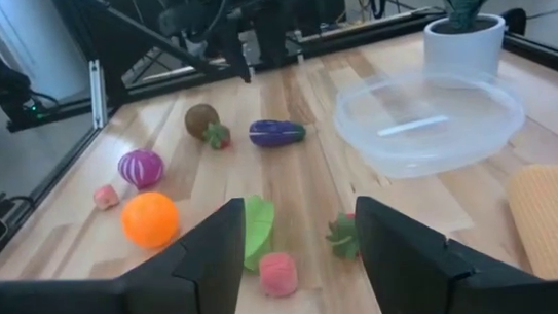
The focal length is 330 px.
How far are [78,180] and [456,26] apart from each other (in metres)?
0.582

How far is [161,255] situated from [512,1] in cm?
449.4

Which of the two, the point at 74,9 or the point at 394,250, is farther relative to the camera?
the point at 74,9

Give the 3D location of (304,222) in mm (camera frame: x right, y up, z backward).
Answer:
(24, -62, -315)

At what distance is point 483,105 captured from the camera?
0.406 meters

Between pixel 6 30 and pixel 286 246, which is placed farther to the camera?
pixel 6 30

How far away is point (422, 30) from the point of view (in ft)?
2.316

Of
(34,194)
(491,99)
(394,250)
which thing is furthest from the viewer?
(34,194)

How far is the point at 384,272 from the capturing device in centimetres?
8.5

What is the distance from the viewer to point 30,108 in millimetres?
756

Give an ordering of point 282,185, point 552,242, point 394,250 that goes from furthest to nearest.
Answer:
1. point 282,185
2. point 552,242
3. point 394,250

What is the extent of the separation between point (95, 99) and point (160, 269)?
2.343 feet

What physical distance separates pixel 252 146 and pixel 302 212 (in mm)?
158

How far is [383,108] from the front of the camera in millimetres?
451

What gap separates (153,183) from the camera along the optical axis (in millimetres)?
425

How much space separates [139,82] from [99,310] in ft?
2.641

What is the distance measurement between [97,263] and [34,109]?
2.047ft

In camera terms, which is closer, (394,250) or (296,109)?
(394,250)

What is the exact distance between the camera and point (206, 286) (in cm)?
6.3

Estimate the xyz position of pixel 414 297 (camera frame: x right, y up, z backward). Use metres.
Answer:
(0.029, -0.030, -0.072)

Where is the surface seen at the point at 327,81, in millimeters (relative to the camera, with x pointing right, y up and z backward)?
(84, 131, -585)

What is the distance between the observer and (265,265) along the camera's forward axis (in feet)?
0.827

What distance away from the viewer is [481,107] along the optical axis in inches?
15.87
